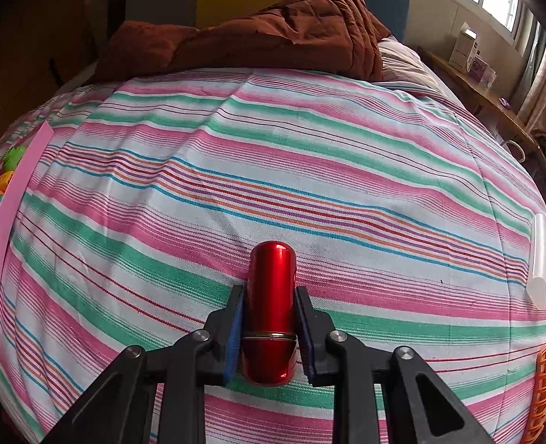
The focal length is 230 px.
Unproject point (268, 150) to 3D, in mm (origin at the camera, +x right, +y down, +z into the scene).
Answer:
(-3, -59, 180)

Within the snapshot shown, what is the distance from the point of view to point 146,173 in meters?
0.161

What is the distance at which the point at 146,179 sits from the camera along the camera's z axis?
158 mm

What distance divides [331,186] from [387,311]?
9.6 cm

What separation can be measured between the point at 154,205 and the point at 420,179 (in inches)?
8.84

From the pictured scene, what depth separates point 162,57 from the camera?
0.241 meters

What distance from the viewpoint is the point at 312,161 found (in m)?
0.176

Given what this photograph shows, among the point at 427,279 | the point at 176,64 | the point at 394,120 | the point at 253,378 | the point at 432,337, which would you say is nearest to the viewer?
the point at 253,378

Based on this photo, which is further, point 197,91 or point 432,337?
point 197,91

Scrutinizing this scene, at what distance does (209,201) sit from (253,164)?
0.047 metres

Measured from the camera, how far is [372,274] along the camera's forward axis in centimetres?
13.0

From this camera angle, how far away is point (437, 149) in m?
0.205

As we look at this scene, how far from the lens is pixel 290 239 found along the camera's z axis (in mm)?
140

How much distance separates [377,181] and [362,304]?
0.334 ft

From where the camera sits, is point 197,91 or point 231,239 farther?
point 197,91

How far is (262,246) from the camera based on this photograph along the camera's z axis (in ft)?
0.378

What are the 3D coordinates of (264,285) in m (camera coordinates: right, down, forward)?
(-0.004, 0.030, 0.104)

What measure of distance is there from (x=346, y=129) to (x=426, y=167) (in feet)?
0.299

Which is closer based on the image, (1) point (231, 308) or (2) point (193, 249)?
(1) point (231, 308)

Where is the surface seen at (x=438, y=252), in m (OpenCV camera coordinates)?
(0.128, 0.022, 0.140)

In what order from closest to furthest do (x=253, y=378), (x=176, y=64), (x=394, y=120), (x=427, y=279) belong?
(x=253, y=378), (x=427, y=279), (x=394, y=120), (x=176, y=64)

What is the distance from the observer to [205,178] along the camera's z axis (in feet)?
0.529

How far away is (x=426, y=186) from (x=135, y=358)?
23.5 centimetres
